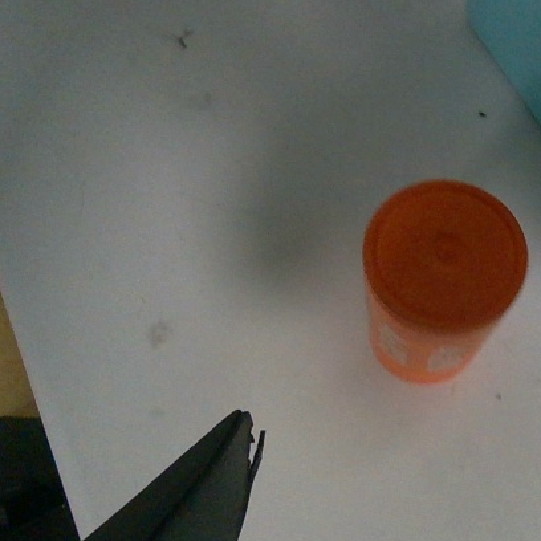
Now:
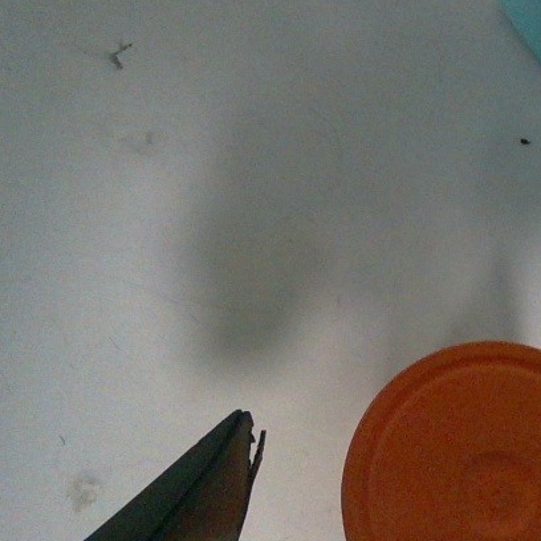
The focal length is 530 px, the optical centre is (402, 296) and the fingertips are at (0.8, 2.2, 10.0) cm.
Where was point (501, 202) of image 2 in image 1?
[464, 155]
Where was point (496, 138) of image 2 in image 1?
[461, 111]
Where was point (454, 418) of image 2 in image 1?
[427, 215]
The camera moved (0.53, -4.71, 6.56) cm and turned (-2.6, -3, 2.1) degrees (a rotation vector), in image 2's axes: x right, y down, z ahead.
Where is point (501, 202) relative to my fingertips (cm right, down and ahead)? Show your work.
Same point in image 1: (464, 155)
Lens distortion: small
With the camera's turn undone = (464, 155) rotated by (2.6, 3, -2.1) degrees = (488, 125)
Parallax in y = 125 − 202 = -77 px
Pixels from centre = 125 − 296 = -171 px
Depth = (focal length × move down − pixels from centre × move ahead) / parallax = (530 × (-4.71) − (-171) × 6.56) / (-77) = (-2496.3 − (-1121.76)) / (-77) = -1374.54 / (-77) = 17.9 cm
Right of the camera = (x − centre x) × depth / focal length = (501 − 402) × 17.9 / 530 = 3.3 cm
Down from the camera = (y − centre y) × depth / focal length = (202 − 296) × 17.9 / 530 = -3.2 cm
From the fingertips = (right, down, depth) − fingertips = (3.3, -3.2, 17.9) − (0.8, 2.2, 10.0) = (2.5, -5.4, 7.9) cm
If I closed now, would that point be between the fingertips? no
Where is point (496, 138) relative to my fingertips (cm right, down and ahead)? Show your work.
Same point in image 1: (461, 111)
Lens distortion: small
With the camera's turn undone = (461, 111) rotated by (2.6, 3, -2.1) degrees = (483, 80)
Parallax in y = 80 − 138 = -58 px
Pixels from centre = 80 − 296 = -216 px
Depth = (focal length × move down − pixels from centre × move ahead) / parallax = (530 × (-4.71) − (-216) × 6.56) / (-58) = (-2496.3 − (-1416.96)) / (-58) = -1079.34 / (-58) = 18.6 cm
Right of the camera = (x − centre x) × depth / focal length = (496 − 402) × 18.6 / 530 = 3.3 cm
Down from the camera = (y − centre y) × depth / focal length = (138 − 296) × 18.6 / 530 = -5.5 cm
From the fingertips = (right, down, depth) − fingertips = (3.3, -5.5, 18.6) − (0.8, 2.2, 10.0) = (2.5, -7.7, 8.6) cm
If I closed now, would that point be between the fingertips? no
